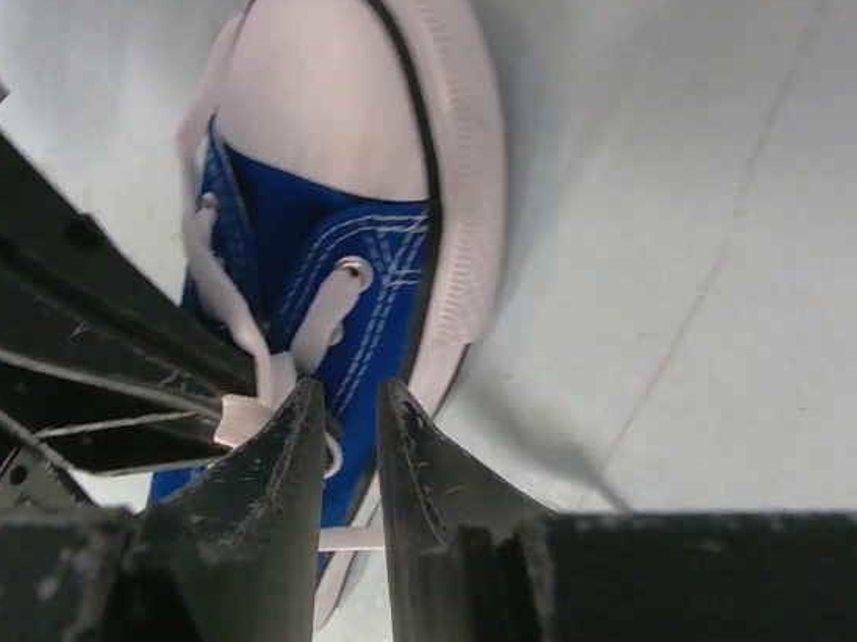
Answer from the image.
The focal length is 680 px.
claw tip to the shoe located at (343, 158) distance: 0.054 m
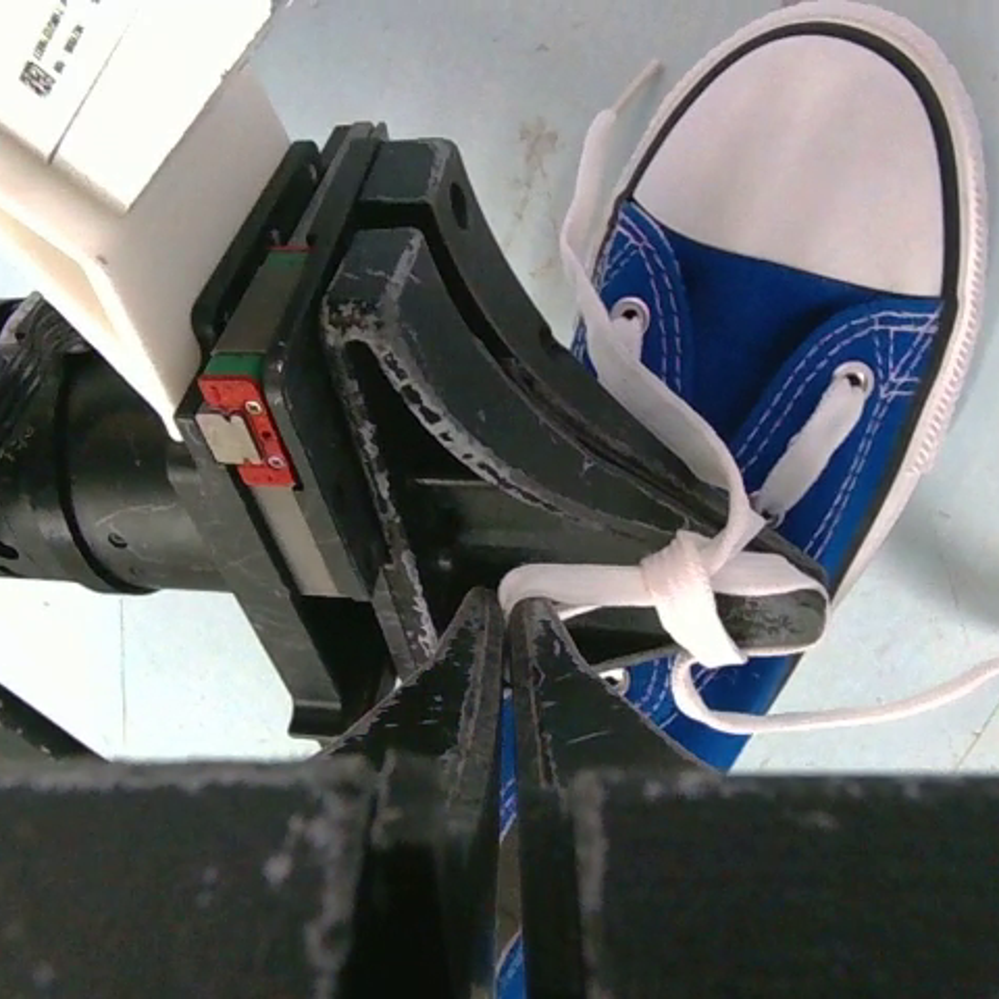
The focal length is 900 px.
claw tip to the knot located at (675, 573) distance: 0.035 m
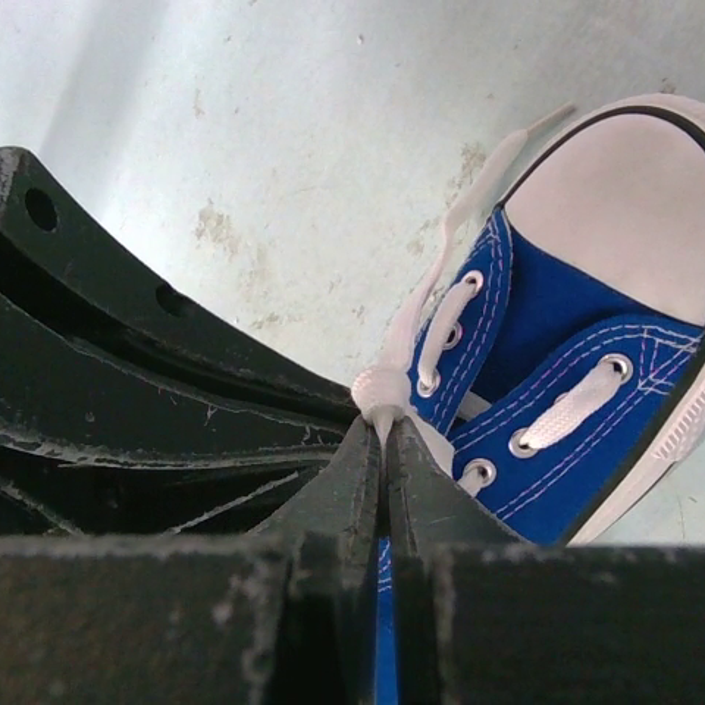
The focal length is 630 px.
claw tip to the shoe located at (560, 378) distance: 0.060 m
